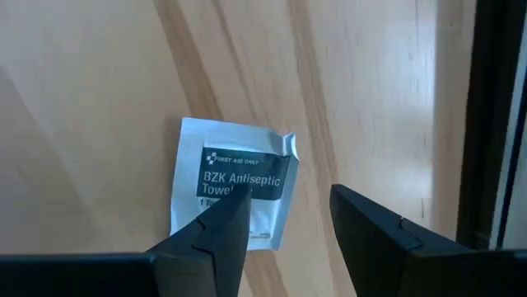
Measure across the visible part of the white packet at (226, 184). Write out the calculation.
Actual size ~ 4.4 cm
Opposite edges: (174, 176), (292, 194)
Size in pixels = sqrt((292 - 174)**2 + (194 - 176)**2) = 119 px
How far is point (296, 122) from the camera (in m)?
0.100
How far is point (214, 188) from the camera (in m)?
0.092
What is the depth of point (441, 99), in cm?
12.2
